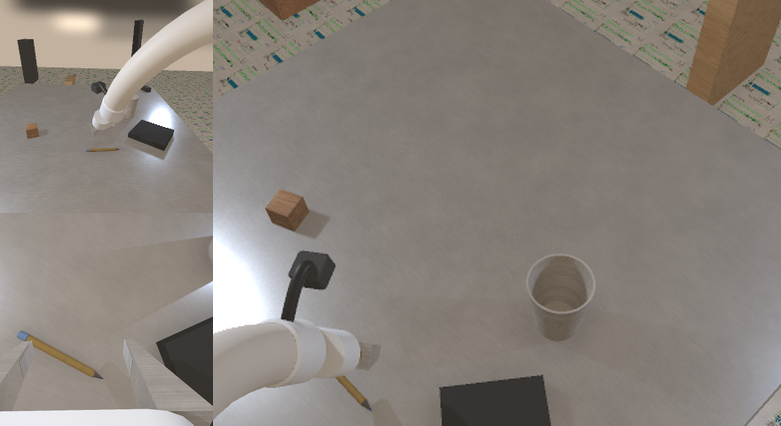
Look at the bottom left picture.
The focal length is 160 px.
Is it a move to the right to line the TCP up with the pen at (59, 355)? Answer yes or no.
no
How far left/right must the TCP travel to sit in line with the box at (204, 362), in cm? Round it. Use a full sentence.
Compared with the fingertips, the box at (204, 362) sits off to the side by 17 centimeters right.
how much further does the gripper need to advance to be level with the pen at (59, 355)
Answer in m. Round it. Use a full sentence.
The along-axis distance from the fingertips to the pen at (59, 355) works out to 0.04 meters.
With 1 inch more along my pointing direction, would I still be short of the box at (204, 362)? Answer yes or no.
yes
